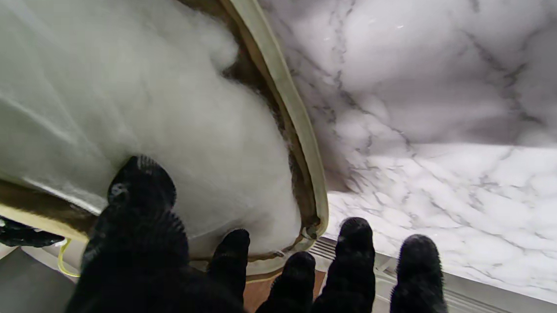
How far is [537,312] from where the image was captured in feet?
1.276

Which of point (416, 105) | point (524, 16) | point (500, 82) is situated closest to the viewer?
point (524, 16)

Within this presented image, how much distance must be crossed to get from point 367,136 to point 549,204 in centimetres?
12.9

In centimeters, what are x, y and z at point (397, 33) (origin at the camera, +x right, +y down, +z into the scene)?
(5.3, -5.4, 12.4)

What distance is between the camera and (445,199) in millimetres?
230

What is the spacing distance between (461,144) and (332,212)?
0.218 meters

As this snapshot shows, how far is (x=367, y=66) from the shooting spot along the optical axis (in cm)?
14.4

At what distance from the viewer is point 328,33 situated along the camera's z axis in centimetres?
13.7

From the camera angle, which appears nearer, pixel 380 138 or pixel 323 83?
pixel 323 83

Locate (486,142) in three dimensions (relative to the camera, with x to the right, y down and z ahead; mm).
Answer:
(119, -8, 158)

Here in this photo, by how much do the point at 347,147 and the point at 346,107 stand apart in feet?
0.157

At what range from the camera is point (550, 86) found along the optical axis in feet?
0.389

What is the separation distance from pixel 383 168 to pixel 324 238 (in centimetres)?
34.6

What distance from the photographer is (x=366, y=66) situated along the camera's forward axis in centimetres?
14.4

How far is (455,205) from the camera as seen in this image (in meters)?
0.232

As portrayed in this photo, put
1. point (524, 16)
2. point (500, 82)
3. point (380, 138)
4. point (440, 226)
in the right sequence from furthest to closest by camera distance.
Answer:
point (440, 226)
point (380, 138)
point (500, 82)
point (524, 16)

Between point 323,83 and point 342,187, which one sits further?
point 342,187

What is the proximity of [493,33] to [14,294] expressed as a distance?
44.92 inches

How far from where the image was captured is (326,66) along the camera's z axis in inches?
6.09

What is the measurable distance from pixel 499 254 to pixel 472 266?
0.067 metres

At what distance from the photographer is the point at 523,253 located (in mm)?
258

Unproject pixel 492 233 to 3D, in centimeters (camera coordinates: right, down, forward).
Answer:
(19.5, 7.0, 24.7)

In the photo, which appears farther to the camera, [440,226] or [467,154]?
[440,226]
